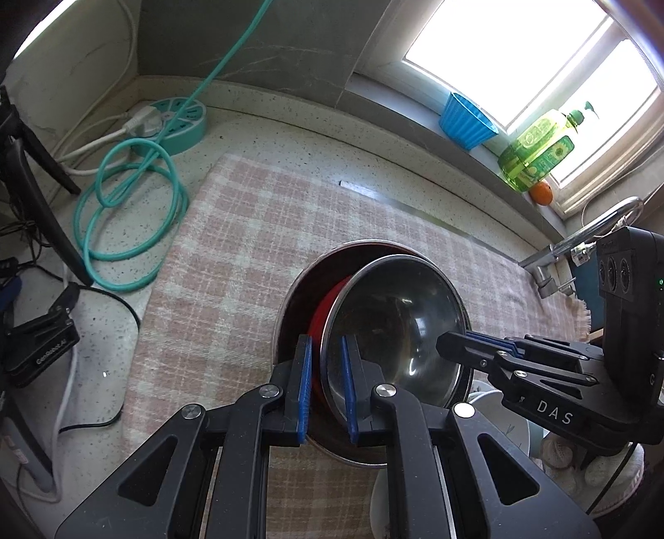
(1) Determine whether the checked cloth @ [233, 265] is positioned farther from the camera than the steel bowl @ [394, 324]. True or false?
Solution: True.
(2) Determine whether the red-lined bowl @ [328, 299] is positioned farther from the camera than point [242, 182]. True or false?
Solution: False.
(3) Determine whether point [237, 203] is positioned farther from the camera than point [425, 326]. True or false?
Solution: True.
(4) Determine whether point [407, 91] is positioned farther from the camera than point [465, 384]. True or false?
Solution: True.
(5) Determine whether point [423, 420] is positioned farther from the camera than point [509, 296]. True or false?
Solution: False.
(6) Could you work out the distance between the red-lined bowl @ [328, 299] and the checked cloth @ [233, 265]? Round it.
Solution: Around 4 inches, point to point.
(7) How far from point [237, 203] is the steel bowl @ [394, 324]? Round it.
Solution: My estimate is 7 inches.
